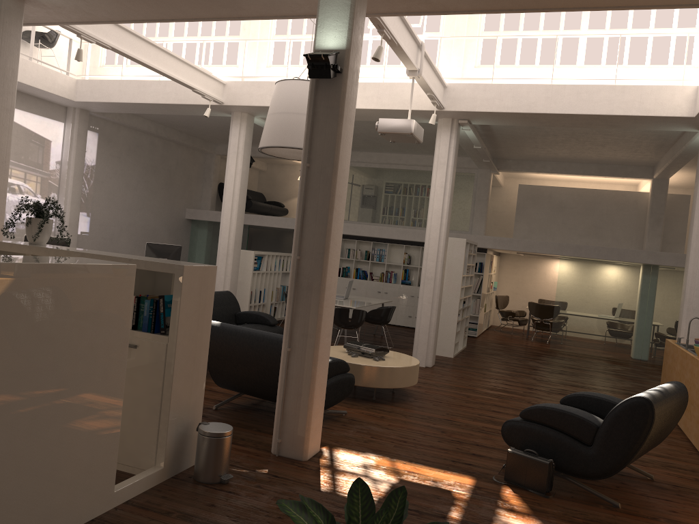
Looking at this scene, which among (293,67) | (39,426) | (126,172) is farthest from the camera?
(126,172)

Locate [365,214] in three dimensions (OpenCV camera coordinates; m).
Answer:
(0.52, -1.53, 19.51)

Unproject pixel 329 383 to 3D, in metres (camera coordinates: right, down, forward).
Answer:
(-0.25, 1.49, 7.46)

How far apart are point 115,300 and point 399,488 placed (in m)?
2.51

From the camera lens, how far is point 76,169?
1530cm

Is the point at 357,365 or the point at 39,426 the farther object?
the point at 357,365

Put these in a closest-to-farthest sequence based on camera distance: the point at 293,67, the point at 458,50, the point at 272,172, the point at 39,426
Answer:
the point at 39,426
the point at 458,50
the point at 293,67
the point at 272,172

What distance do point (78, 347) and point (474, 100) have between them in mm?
8927

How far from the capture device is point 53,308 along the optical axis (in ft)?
13.0

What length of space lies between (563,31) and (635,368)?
8.31 m

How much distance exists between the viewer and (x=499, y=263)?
21674 mm

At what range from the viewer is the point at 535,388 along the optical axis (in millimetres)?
11182

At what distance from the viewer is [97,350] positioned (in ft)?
14.3

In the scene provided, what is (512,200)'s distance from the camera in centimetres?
2169

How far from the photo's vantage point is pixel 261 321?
453 inches

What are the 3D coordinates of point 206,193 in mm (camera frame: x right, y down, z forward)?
(-5024, -2410, 21266)

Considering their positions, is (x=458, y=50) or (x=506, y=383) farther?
(x=458, y=50)

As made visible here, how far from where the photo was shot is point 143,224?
60.7 ft

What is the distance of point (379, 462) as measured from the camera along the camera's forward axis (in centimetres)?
639

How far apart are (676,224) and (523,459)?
13460 millimetres

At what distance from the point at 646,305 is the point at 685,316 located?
5855 mm

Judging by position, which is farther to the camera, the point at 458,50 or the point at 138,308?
the point at 458,50

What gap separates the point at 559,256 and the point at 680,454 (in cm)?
1070
